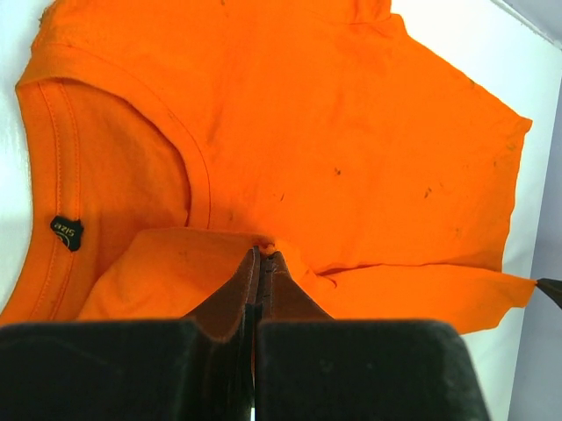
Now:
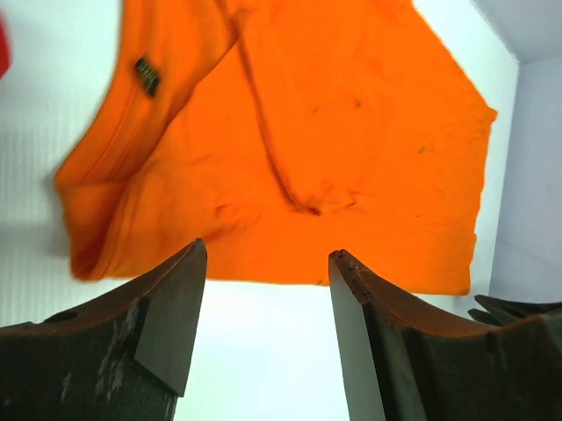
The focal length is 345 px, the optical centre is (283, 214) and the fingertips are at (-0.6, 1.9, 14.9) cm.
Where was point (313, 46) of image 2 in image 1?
[273, 130]
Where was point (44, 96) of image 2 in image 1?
out of view
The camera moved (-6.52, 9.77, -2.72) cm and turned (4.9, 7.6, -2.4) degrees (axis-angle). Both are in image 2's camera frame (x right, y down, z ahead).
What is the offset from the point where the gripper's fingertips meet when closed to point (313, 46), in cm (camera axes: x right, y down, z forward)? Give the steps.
Match in image 1: (273, 130)
Lens distortion: small
Without the rotation = (273, 130) rotated by (-4.9, -7.6, 2.4) degrees = (230, 159)
Shift in y = 159 - 46 = 113 px
Pixels from centre = 159 - 214 = -55 px
Depth = (focal length * move down - pixels from centre * move ahead) / shift = (345 * 9.77 - (-55) * (-2.72)) / 113 = (3370.65 - 149.6) / 113 = 3221.05 / 113 = 28.5 cm
Right of the camera ~ 2.5 cm
Down from the camera ~ -14.1 cm
Offset = (right, down, depth) - fingertips = (2.5, -14.1, 28.5) - (-0.6, 1.9, 14.9) = (3.1, -16.0, 13.6) cm
If I closed now, would that point be between the fingertips? no
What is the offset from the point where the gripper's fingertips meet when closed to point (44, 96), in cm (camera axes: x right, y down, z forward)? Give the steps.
Match in image 1: out of view, so can't triangulate
Depth by eye ~ 16.9 cm
Right of the camera ~ -11.9 cm
Down from the camera ~ -5.9 cm
Offset = (right, down, depth) - fingertips = (-11.9, -5.9, 16.9) - (-0.6, 1.9, 14.9) = (-11.3, -7.8, 2.0) cm
If I closed now, would that point be between the fingertips? no
